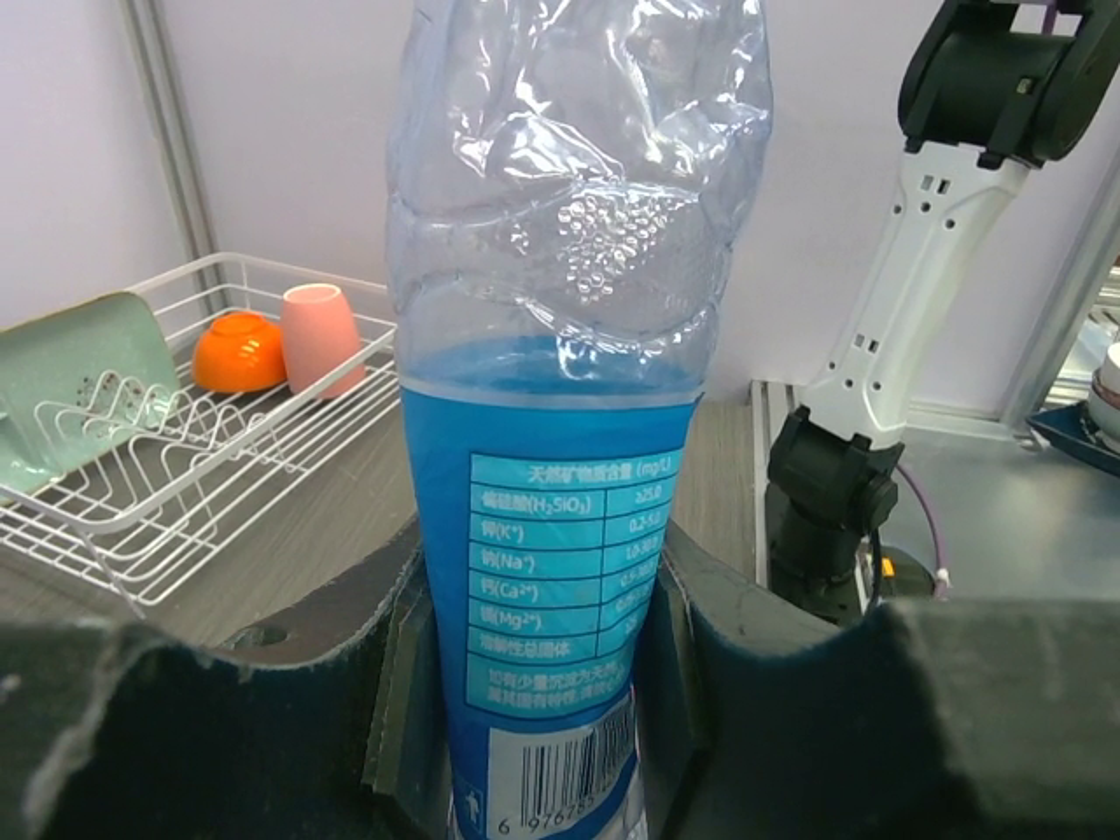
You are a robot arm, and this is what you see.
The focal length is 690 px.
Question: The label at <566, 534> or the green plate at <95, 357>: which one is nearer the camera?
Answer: the label

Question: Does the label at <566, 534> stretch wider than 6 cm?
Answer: no

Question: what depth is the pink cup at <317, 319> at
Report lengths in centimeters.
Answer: around 69.2 cm

